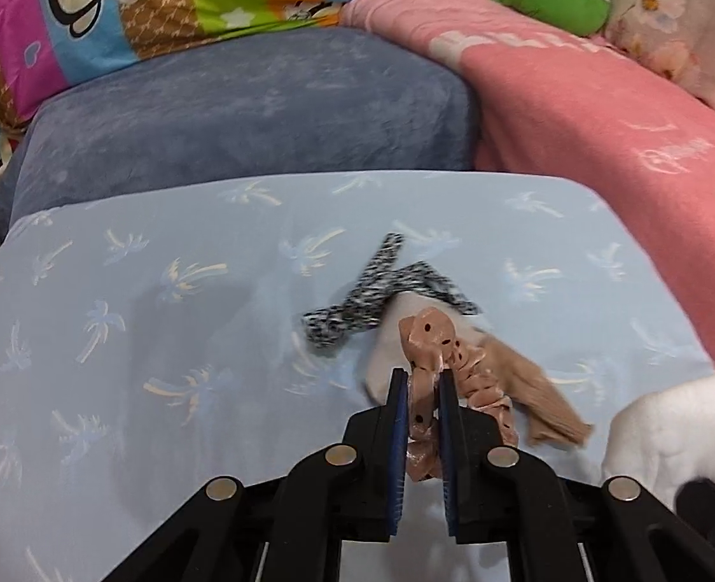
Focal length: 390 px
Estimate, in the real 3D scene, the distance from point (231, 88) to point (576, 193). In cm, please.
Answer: 48.6 cm
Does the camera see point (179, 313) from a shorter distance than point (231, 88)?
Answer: yes
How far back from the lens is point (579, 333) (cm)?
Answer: 24.9 cm
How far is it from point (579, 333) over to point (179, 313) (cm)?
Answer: 28.3 cm
